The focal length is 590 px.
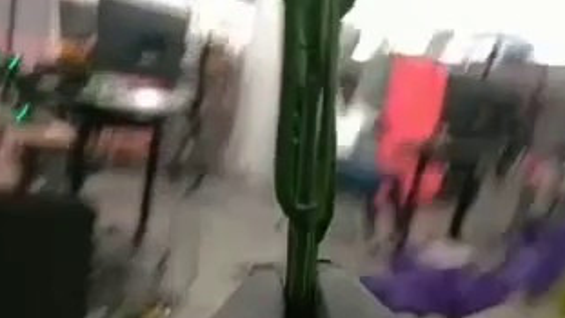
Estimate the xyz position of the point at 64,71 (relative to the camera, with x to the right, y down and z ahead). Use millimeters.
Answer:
(-1161, -462, 3055)

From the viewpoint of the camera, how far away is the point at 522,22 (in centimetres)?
400.2

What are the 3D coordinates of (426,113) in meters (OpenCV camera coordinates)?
(0.995, -0.314, 4.259)

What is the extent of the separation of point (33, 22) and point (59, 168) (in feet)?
3.470

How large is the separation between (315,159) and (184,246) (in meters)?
3.931

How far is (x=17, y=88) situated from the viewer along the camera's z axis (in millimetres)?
2871

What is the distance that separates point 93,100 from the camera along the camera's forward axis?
3031 mm

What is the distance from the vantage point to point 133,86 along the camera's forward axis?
315.3 cm

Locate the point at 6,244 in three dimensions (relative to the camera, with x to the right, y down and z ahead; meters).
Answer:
(-1.145, 0.353, 2.329)

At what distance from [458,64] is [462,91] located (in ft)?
0.613

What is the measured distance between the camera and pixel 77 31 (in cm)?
347.7

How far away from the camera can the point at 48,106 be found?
113.61 inches

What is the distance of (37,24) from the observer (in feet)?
10.867

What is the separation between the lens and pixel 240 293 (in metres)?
0.088

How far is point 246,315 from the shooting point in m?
0.080
